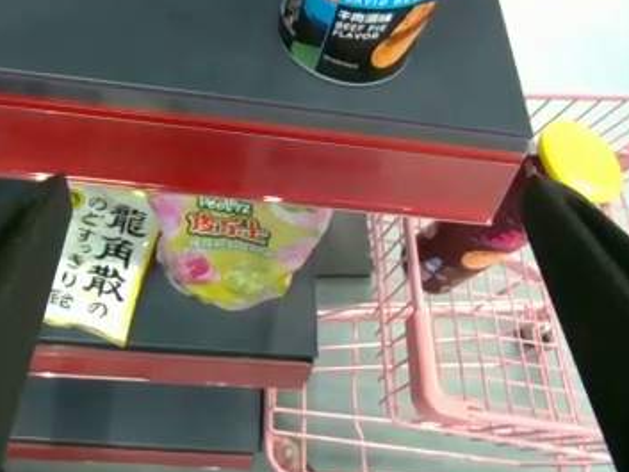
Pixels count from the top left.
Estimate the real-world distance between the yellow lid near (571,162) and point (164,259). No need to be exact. 39 centimetres
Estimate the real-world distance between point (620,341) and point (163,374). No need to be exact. 59 centimetres
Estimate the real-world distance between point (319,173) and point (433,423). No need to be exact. 26 centimetres
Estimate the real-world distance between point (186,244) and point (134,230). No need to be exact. 10 centimetres
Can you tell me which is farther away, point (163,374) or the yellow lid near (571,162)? Point (163,374)
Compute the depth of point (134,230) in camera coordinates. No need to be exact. 63 centimetres
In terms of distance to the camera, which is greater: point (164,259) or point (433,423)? Point (164,259)
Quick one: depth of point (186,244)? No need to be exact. 57 centimetres
